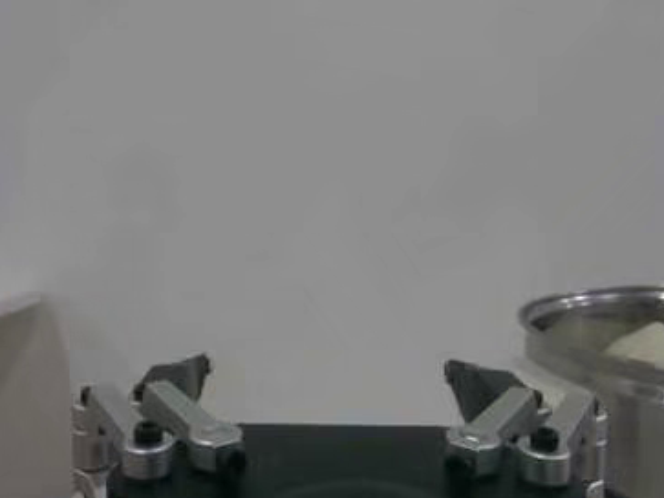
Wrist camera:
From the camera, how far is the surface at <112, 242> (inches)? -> Around 27 in.
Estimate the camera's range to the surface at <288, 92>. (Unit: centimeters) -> 66 cm or so.
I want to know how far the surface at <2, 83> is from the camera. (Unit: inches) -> 26 in, roughly.
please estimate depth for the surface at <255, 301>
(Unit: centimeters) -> Somewhere near 68 cm.
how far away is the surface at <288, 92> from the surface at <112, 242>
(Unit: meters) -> Around 0.26 m.
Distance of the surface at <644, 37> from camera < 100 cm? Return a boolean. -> True
